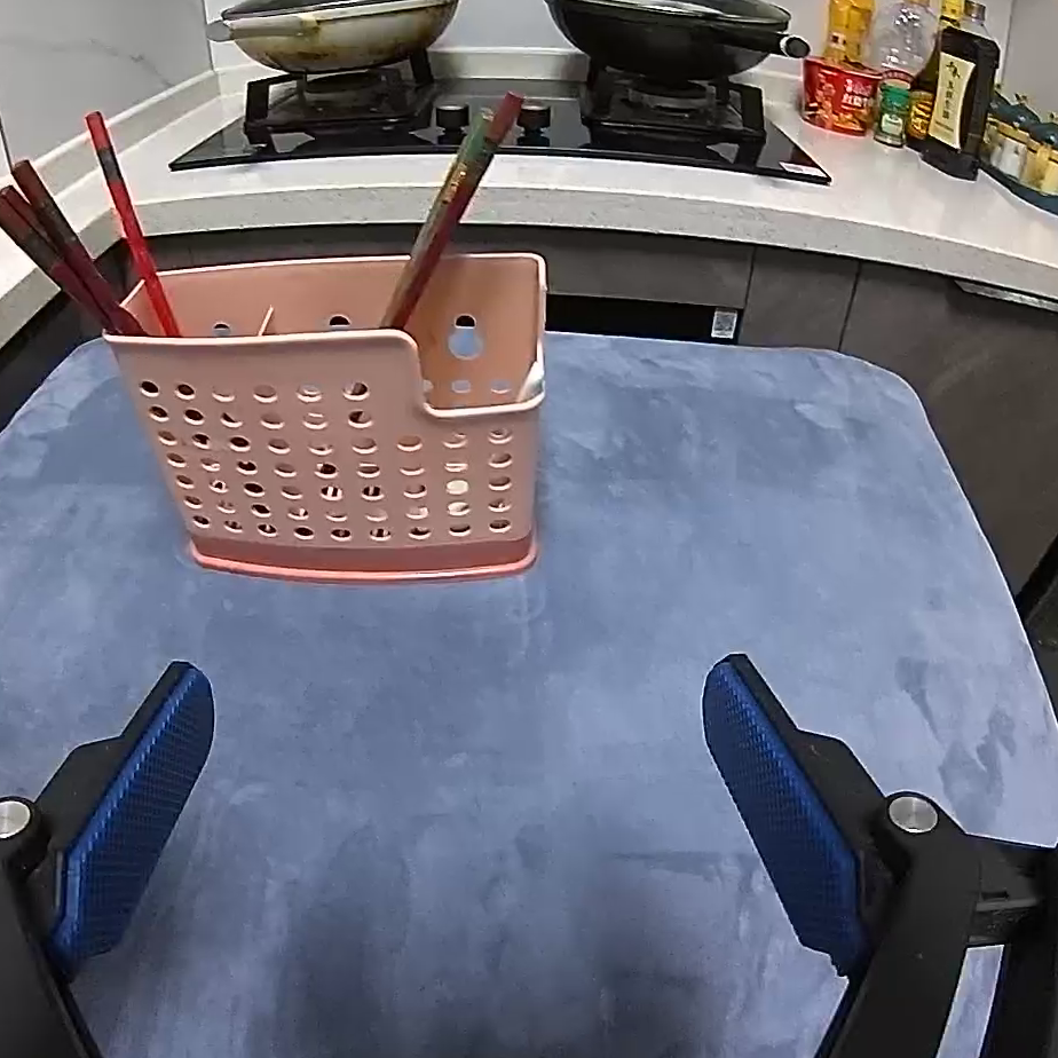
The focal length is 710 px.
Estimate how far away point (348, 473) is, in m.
0.311
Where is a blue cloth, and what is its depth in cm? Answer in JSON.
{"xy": [464, 932], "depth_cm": 23.1}
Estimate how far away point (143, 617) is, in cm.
34.4
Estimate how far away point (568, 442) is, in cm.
42.9
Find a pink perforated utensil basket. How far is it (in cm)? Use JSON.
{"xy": [324, 445], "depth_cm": 30.2}
